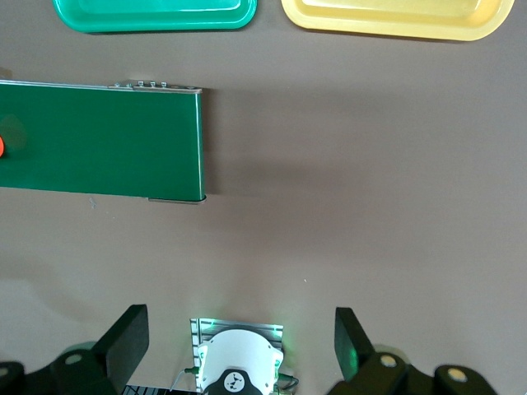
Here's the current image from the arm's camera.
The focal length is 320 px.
Is the green tray at <85, 16> found on the right side of the jaws from the camera's view? (yes/no)
no
Along the gripper frame's vertical axis, how far is the green tray at <85, 16> from where the gripper points? Answer in a sentence.
Viewed through the wrist-mounted camera, the green tray at <85, 16> is displaced vertically from the gripper's boresight by 26.7 centimeters up.
What's the along-axis gap between the gripper tips and the green tray at <85, 16>? Answer in a sentence.
For the fingertips to be even with the green tray at <85, 16>, the arm must advance 28.1 centimeters.
